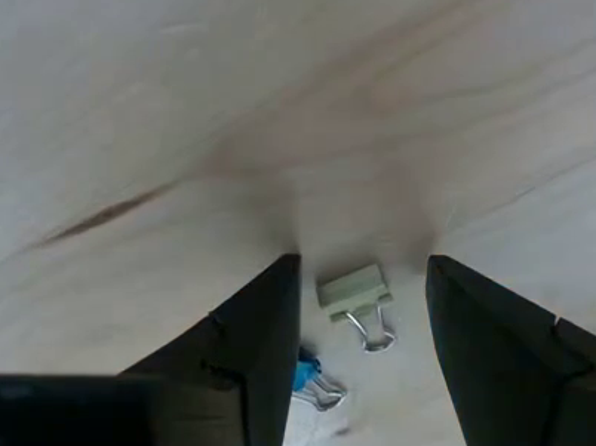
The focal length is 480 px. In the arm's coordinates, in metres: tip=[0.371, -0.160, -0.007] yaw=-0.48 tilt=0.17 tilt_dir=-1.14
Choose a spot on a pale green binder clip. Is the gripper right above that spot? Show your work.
Pale green binder clip: at (356, 289)
Going straight down, the gripper lands at: (351, 275)
Offset right in the image ≈ 0.000 m
Offset up in the image ≈ 0.000 m
Image right, in the arm's axes = (cos(yaw), sin(yaw)) = (cos(-0.48), sin(-0.48)) = (0.887, -0.462)
Image up, in the arm's axes = (-sin(yaw), cos(yaw)) = (0.462, 0.887)
Move = offset right · image right + offset up · image up = 0.000 · (0.887, -0.462) + 0.000 · (0.462, 0.887) = (0.000, 0.000) m
Goal = tip + move = (0.371, -0.160) + (0.000, 0.000) = (0.371, -0.160) m
Length of the move = √(0.000² + 0.000²) = 0.000 m
Lined up (within 0.02 m)? 0.000 < 0.02, so yes
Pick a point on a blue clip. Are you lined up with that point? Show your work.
Blue clip: at (313, 383)
Going straight down, the gripper lands at: (351, 275)
Offset right in the image ≈ -0.010 m
Offset up in the image ≈ -0.028 m
Image right, in the arm's axes = (cos(yaw), sin(yaw)) = (cos(-0.48), sin(-0.48)) = (0.887, -0.462)
Image up, in the arm's axes = (-sin(yaw), cos(yaw)) = (0.462, 0.887)
Move = offset right · image right + offset up · image up = -0.010 · (0.887, -0.462) + (-0.028) · (0.462, 0.887) = (-0.022, -0.020) m
Goal = tip + move = (0.371, -0.160) + (-0.022, -0.020) = (0.349, -0.180) m
Length of the move = √((-0.022)² + (-0.020)²) = 0.030 m
Lined up (within 0.02 m)? 0.030 ≥ 0.02, so no
